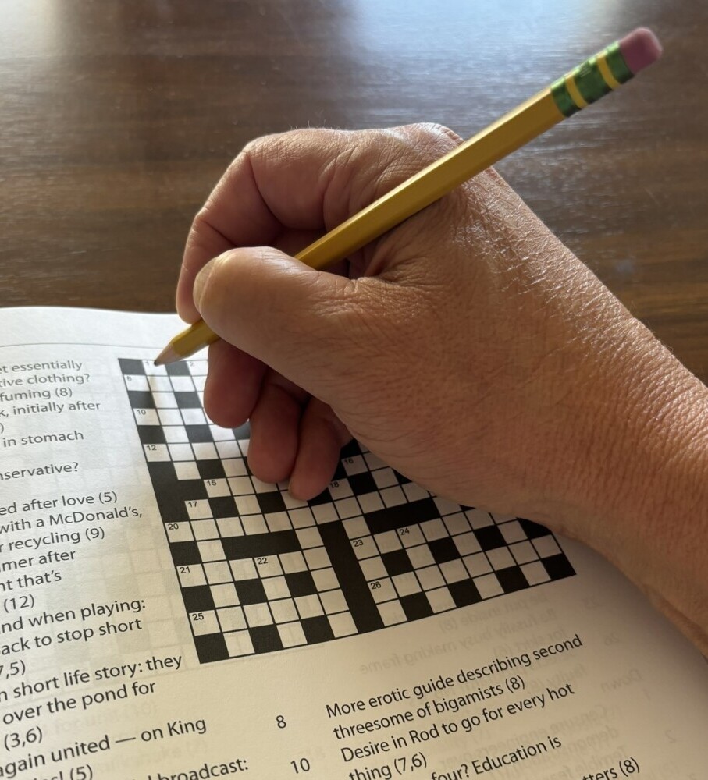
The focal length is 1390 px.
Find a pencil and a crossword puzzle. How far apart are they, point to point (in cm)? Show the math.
Pencil: at (463, 164), depth ≈ 36.0 cm
Crossword puzzle: at (314, 540), depth ≈ 38.2 cm
Gap across the image ≈ 10.8 cm
Depth gap = 38.2 − 36.0 = 2.2 cm
Total distance = √(gap across the image² + depth gap²) = √(10.8² + 2.2²) = 11.0 cm
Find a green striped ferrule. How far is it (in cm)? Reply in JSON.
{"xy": [591, 80], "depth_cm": 32.8}
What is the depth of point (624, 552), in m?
0.377
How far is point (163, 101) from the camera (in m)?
0.511
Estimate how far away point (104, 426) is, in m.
0.392
